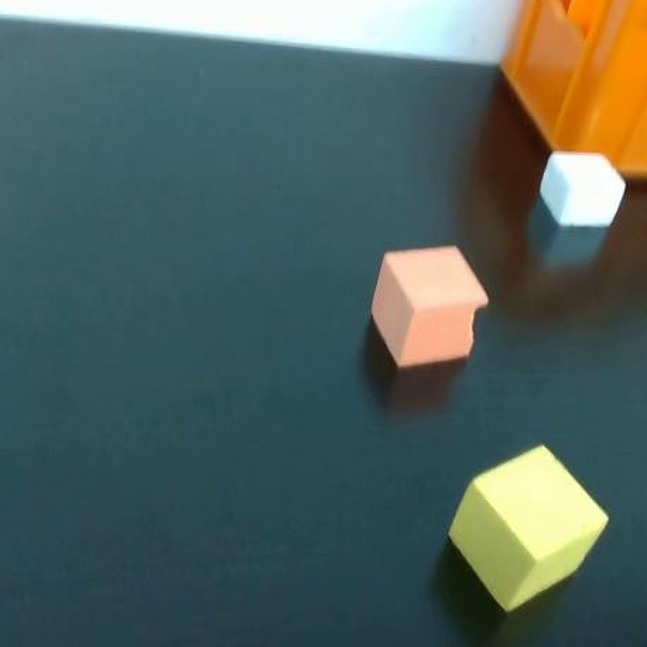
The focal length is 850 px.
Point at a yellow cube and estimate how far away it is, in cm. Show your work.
Position in the image: (529, 523)
Opposite edges: (471, 567), (577, 482)
Span in the image = √((577 − 471)² + (567 − 482)²) = 136 px
True span ≈ 5.0 cm
Depth = focal length × true span ÷ span in the image = 850 × 5.0 ÷ 136 = 31.2 cm
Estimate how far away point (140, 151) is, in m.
0.465
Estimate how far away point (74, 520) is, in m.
0.299
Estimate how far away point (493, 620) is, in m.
0.306
